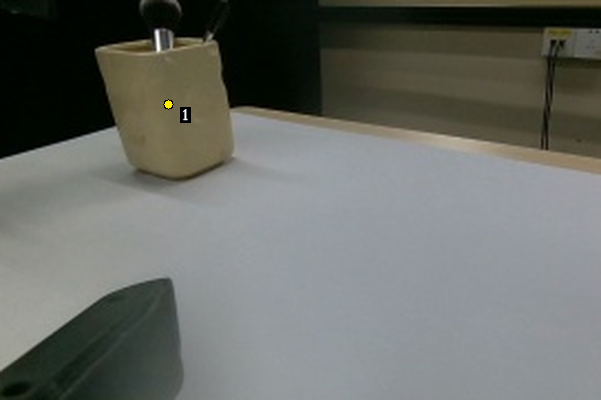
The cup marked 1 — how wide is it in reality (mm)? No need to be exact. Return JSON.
{"value_mm": 94}
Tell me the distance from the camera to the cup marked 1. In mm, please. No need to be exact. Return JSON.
{"value_mm": 395}
